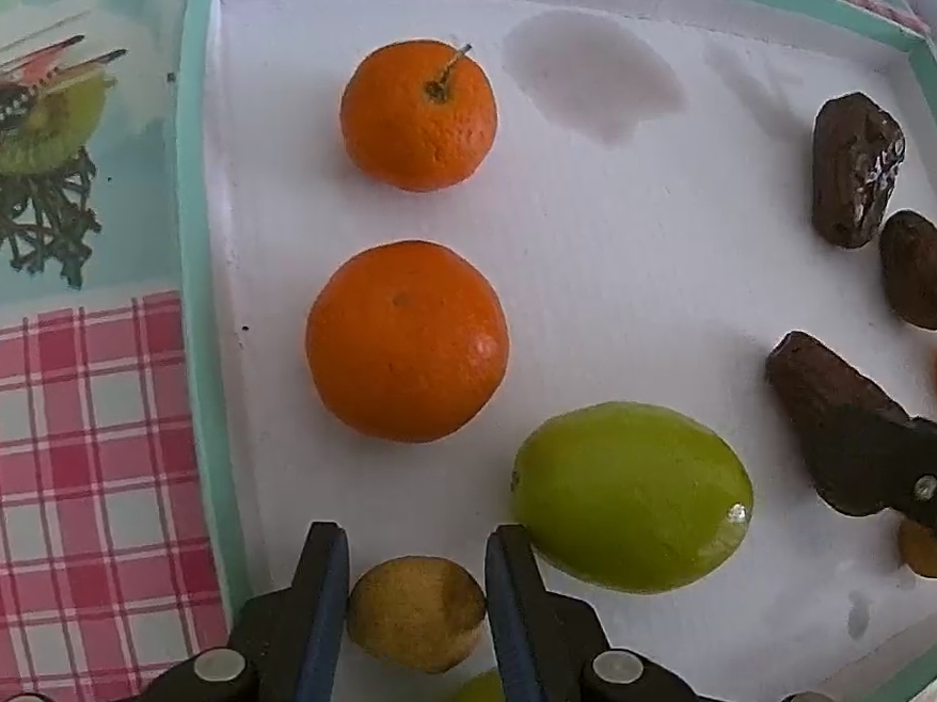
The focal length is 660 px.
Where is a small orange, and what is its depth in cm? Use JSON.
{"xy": [407, 342], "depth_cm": 11.4}
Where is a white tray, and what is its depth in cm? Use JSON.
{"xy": [632, 217], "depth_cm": 16.6}
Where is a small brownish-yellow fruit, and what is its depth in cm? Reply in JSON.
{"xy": [418, 612], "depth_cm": 11.2}
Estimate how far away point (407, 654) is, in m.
0.11
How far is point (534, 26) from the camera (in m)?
0.18
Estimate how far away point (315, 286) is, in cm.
14.4
